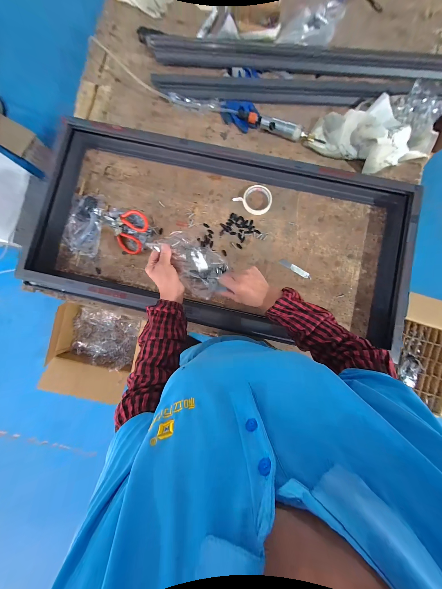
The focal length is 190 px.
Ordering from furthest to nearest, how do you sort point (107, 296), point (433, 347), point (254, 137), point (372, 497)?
point (433, 347), point (254, 137), point (107, 296), point (372, 497)

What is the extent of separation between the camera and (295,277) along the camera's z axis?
0.609 metres

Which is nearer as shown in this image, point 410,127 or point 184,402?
point 184,402

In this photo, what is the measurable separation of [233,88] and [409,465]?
3.345 feet

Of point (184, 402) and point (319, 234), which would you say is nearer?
point (184, 402)

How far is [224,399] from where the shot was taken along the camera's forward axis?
23.7 cm

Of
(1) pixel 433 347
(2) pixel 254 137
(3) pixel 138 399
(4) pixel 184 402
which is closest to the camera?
(4) pixel 184 402

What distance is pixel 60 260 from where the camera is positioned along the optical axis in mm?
639

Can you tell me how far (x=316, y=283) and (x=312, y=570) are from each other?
586mm

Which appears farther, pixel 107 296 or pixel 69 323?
pixel 69 323

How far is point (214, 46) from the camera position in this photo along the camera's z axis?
25.94 inches

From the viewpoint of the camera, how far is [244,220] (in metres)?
0.623

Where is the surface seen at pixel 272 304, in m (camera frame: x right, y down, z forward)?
(0.112, 0.023, 0.412)

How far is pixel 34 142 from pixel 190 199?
1518mm

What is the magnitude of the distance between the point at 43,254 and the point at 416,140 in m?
1.202

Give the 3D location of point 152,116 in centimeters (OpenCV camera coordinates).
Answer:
(-23.7, -61.8, 65.6)

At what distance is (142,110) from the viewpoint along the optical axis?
65.8cm

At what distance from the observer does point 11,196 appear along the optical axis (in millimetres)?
1276

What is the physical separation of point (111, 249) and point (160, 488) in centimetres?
64.4

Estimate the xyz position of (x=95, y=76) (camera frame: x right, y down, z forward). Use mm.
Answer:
(-443, -768, 663)

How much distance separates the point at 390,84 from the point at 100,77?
956 mm

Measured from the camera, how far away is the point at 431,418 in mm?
234

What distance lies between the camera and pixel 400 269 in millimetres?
545
